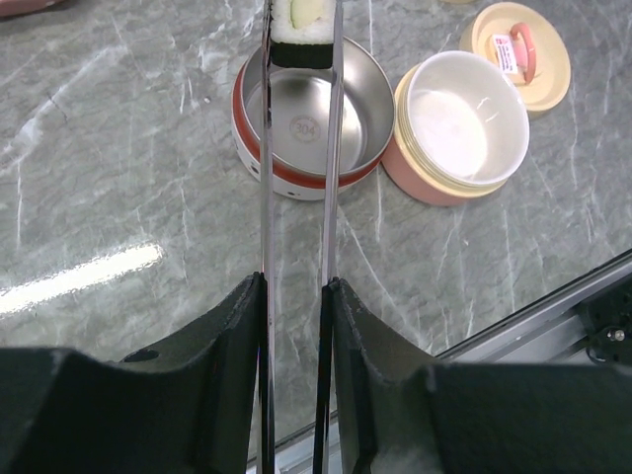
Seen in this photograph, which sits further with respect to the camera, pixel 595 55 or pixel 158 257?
pixel 595 55

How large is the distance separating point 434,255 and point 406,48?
0.19 meters

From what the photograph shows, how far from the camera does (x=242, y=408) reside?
9.2 cm

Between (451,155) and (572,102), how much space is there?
0.19 metres

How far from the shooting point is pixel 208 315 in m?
0.10

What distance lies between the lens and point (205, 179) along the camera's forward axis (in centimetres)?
28.7

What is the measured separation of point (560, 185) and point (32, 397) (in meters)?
0.44

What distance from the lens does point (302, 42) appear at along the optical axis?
14.5 cm

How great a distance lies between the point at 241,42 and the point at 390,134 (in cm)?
15.0

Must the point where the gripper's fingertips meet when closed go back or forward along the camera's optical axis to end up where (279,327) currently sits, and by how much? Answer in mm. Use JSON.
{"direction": "forward", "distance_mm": 134}

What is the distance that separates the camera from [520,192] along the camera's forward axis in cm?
36.4

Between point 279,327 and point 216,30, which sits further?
point 216,30

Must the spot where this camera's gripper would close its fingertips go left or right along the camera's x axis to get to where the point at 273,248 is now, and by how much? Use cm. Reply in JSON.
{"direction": "left", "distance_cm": 2.5}

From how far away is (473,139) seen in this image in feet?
1.11

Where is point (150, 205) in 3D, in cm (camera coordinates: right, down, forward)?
(-11.6, -2.4, 27.3)

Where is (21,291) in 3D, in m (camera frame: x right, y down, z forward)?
(-0.187, 0.033, 0.243)

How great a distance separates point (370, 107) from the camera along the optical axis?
0.30 m

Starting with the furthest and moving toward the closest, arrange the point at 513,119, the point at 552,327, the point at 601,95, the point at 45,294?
the point at 601,95
the point at 552,327
the point at 513,119
the point at 45,294

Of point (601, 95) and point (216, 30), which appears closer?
point (216, 30)

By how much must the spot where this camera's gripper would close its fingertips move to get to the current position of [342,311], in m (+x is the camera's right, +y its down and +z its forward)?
(0.014, 0.002, -0.041)

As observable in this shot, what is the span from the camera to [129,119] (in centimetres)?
28.0

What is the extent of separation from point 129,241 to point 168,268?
0.104ft

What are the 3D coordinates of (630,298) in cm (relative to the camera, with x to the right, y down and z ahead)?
(29.9, 5.6, 36.2)

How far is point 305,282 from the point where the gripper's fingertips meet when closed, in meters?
0.14

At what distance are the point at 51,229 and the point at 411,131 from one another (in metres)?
0.25

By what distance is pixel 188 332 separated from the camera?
0.298 feet

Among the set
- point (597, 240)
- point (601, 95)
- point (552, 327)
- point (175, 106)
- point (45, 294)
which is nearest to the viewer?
point (45, 294)
